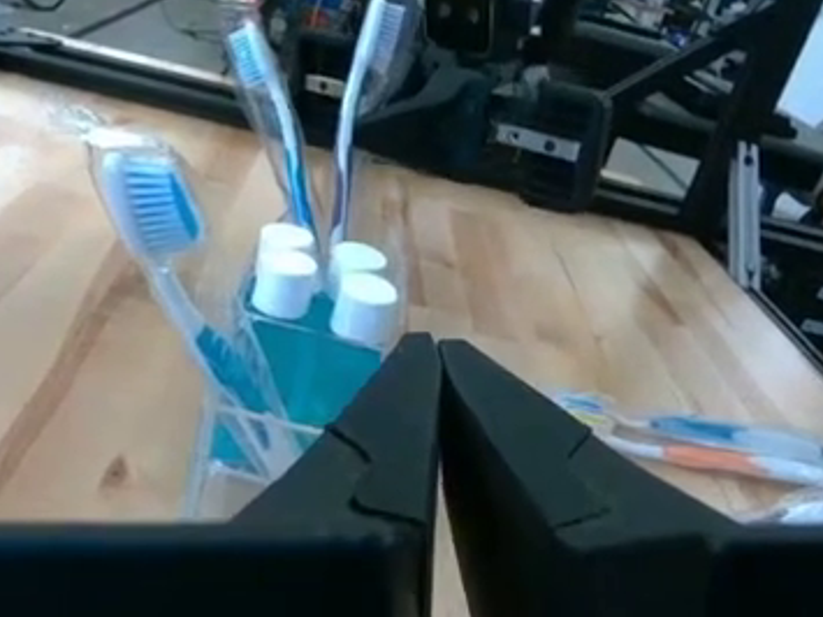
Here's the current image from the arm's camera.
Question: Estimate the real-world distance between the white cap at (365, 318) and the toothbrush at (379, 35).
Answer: Roughly 0.147m

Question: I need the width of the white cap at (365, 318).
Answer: Roughly 0.023m

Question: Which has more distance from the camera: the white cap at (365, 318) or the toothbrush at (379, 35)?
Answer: The toothbrush

